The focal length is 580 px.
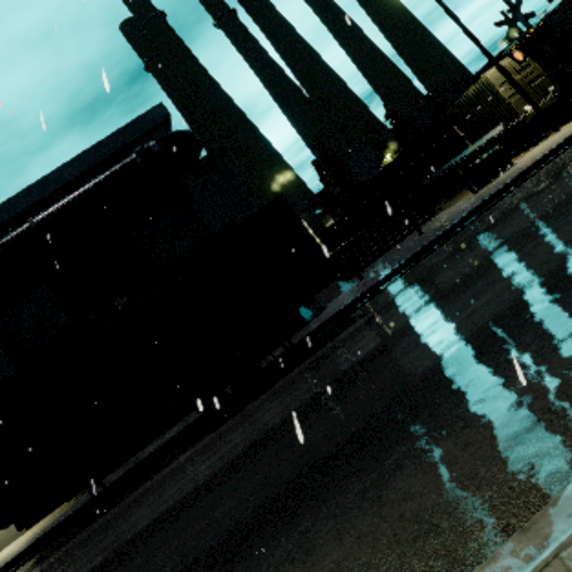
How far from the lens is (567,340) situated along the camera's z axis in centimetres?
627

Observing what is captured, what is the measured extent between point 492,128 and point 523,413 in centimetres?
2882

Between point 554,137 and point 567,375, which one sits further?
point 554,137

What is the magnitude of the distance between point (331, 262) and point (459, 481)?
87.5 ft

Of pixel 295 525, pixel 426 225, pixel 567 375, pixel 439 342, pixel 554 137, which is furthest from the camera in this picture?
pixel 426 225

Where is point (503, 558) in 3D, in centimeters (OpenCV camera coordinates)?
(104, 133, 337)

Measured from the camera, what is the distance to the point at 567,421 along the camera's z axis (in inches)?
193

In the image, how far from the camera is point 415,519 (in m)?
4.99

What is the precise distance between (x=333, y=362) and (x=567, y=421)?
8673 millimetres

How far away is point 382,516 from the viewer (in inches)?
212

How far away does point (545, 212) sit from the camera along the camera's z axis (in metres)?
13.2

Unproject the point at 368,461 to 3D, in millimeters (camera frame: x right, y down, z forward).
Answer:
(796, 1799, 6755)

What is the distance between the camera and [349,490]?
6345 millimetres

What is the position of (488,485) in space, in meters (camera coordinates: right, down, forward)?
(1.41, 1.39, 4.78)

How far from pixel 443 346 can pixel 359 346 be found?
4383mm

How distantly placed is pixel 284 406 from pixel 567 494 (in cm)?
931

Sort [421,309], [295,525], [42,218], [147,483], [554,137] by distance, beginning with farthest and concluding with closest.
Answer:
[554,137]
[42,218]
[147,483]
[421,309]
[295,525]

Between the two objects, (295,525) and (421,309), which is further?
(421,309)

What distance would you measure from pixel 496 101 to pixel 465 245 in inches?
648

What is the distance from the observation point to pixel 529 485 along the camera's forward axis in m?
4.46

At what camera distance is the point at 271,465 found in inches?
360

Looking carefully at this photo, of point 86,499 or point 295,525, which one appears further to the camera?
point 86,499

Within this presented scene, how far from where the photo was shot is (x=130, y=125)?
22538 millimetres
